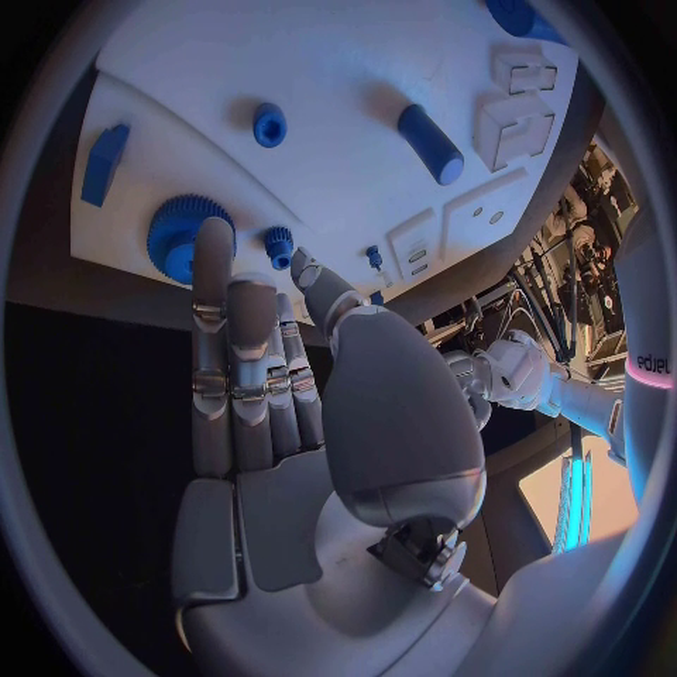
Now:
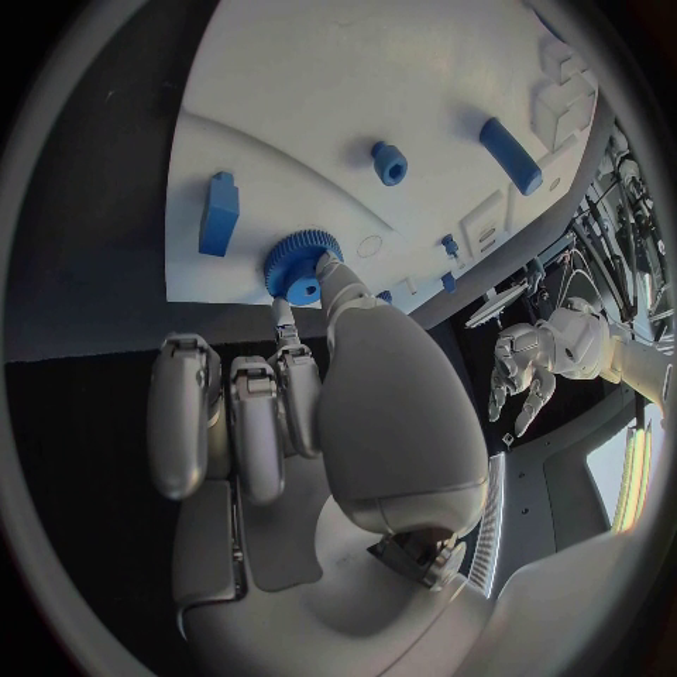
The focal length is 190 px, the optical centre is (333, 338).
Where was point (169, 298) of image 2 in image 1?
[72, 252]
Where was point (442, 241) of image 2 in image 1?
[366, 252]
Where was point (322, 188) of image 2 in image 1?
[212, 154]
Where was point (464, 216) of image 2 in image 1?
[391, 229]
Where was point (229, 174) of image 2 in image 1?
[123, 126]
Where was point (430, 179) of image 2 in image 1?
[340, 165]
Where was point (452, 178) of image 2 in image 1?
[368, 171]
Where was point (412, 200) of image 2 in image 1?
[319, 188]
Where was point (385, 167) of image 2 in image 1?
[258, 122]
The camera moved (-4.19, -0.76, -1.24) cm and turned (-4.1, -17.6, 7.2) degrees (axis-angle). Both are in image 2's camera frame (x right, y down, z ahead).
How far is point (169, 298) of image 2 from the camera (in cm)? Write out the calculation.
Match in image 1: (72, 252)
Lens distortion: too large to triangulate
Estimated depth: about 10.8 cm
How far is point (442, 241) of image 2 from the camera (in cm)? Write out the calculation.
Match in image 1: (366, 252)
Lens distortion: too large to triangulate
Estimated depth: about 17.8 cm
